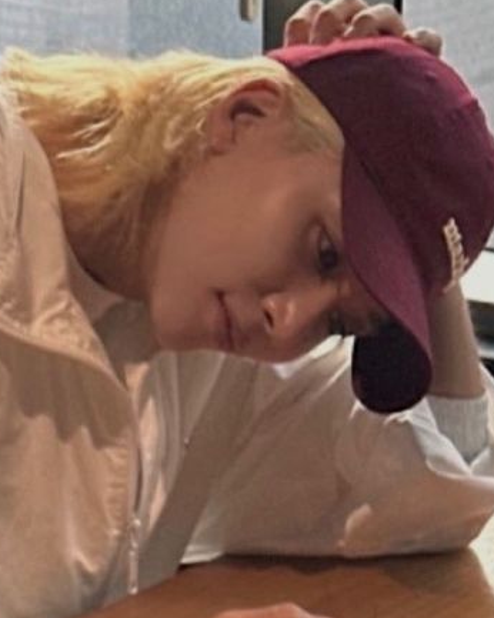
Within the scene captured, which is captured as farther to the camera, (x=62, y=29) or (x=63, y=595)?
(x=62, y=29)

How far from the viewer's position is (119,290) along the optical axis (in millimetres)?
1698

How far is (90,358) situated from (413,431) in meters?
0.34

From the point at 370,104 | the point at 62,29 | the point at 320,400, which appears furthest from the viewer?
the point at 62,29

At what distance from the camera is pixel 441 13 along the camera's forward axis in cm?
277

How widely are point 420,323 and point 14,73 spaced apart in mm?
346

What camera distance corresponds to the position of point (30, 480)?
1.66m

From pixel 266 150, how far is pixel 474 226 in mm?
154

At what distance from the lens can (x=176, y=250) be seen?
1.63m

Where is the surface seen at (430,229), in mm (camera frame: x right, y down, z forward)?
(121, -53, 1622)

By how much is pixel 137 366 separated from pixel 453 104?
0.99 ft

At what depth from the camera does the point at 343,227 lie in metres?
1.58

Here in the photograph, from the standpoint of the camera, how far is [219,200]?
1.61 metres

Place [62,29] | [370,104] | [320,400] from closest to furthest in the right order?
[370,104]
[320,400]
[62,29]

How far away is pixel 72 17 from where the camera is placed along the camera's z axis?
3032 mm

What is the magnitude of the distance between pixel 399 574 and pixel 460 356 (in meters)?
0.22

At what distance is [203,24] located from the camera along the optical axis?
114 inches

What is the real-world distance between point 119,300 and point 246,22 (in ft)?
3.88

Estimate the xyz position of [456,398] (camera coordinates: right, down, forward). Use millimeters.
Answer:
(164, 71, 1930)

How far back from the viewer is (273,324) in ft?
5.28

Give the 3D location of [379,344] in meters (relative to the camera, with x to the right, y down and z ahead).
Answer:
(0.09, 0.02, 1.69)

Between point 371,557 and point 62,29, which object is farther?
point 62,29
